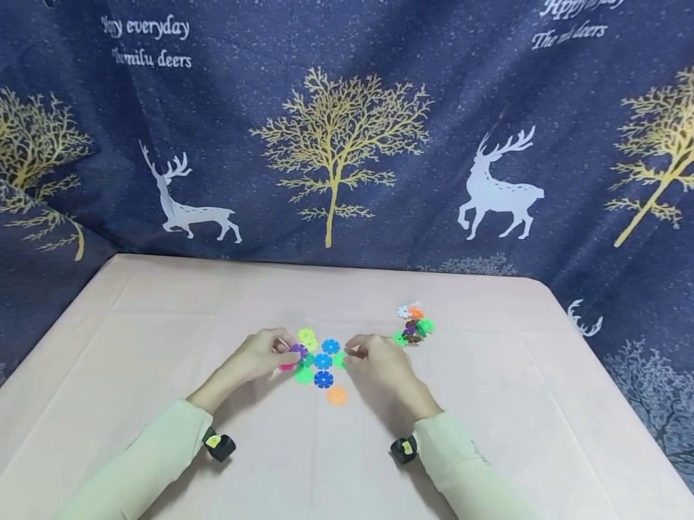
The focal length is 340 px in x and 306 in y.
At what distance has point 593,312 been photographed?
787 millimetres

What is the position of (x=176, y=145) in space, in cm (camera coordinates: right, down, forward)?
(-27.9, -20.9, 53.2)

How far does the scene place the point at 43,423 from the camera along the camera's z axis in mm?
439

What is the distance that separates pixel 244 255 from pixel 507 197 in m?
0.56

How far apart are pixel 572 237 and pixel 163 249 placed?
2.932ft

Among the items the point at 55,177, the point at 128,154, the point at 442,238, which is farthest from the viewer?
the point at 442,238

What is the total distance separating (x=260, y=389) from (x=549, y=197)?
65.6cm

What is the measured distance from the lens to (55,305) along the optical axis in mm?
579

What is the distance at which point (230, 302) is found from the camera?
0.68 meters

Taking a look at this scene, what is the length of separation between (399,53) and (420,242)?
399mm

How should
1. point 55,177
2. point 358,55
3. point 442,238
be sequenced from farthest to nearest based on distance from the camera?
point 442,238, point 55,177, point 358,55

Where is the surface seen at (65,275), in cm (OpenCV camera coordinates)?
(-52.4, 3.2, 58.8)

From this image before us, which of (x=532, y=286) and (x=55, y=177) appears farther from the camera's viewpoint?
(x=532, y=286)

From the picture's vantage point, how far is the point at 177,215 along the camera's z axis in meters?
0.62

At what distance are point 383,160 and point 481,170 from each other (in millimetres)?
190

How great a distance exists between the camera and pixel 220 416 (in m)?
0.49

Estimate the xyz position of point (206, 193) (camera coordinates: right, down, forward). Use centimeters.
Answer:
(-25.1, -13.2, 58.7)

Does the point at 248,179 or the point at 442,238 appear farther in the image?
the point at 442,238

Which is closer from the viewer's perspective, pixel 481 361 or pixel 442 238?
pixel 481 361

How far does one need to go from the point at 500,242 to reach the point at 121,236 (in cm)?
81.7

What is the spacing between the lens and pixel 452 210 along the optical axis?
28.11 inches

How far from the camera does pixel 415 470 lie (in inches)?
18.47

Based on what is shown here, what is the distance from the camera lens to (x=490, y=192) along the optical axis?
0.68 meters
